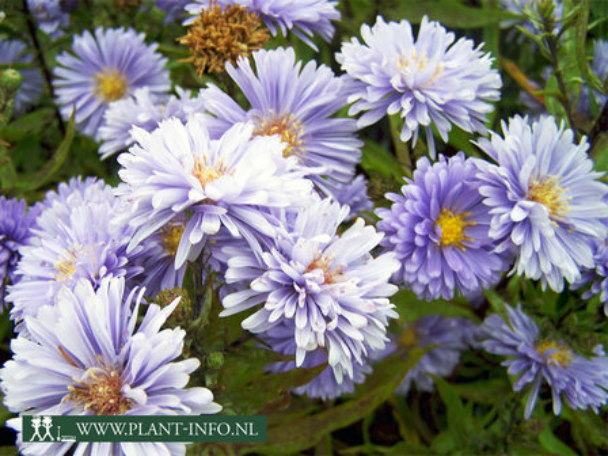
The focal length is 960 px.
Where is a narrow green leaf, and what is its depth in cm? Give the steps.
Pixel: (52, 162)
Edges: (29, 190), (73, 113)
Span in pixels = √((73 − 29)² + (190 − 113)²) = 89 px
True span ≈ 2.2 cm
Distance from the camera = focal length × true span ÷ span in pixels = 960 × 2.2 ÷ 89 = 23.7 cm
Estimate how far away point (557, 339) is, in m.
0.227
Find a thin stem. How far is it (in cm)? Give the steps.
Pixel: (561, 80)
Edges: (546, 23), (576, 141)
Span in pixels = √((576 − 546)² + (141 − 23)²) = 122 px
True span ≈ 2.7 cm
Distance from the camera = focal length × true span ÷ span in pixels = 960 × 2.7 ÷ 122 = 21.2 cm
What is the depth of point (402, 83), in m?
0.202
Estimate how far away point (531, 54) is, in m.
0.296
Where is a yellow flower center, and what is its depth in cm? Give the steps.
Pixel: (101, 392)
Edges: (69, 386), (132, 402)
Span in pixels = √((132 − 69)² + (402 − 386)²) = 65 px
True span ≈ 1.2 cm
Distance from the camera = focal length × true span ÷ span in pixels = 960 × 1.2 ÷ 65 = 17.7 cm
